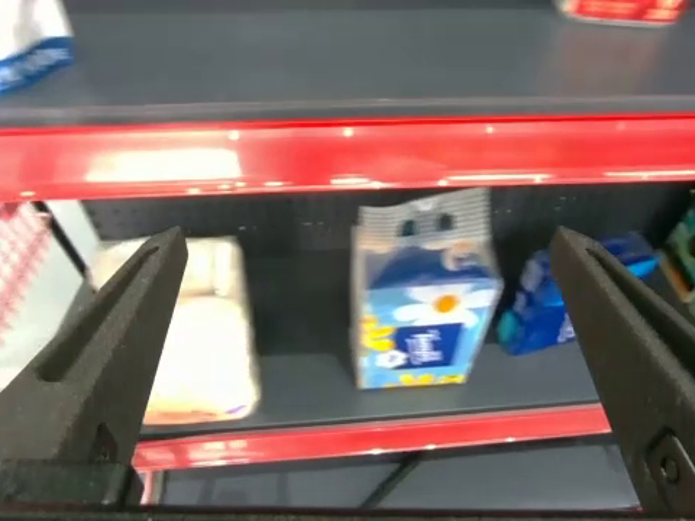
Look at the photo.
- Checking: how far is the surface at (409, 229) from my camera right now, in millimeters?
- roughly 443 mm
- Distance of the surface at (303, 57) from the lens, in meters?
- roughly 0.308 m
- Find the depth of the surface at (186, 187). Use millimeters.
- roughly 269 mm
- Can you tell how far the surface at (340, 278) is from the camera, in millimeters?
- roughly 668 mm
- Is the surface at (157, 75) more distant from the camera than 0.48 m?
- no
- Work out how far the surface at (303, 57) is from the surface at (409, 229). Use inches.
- roughly 7.5 in
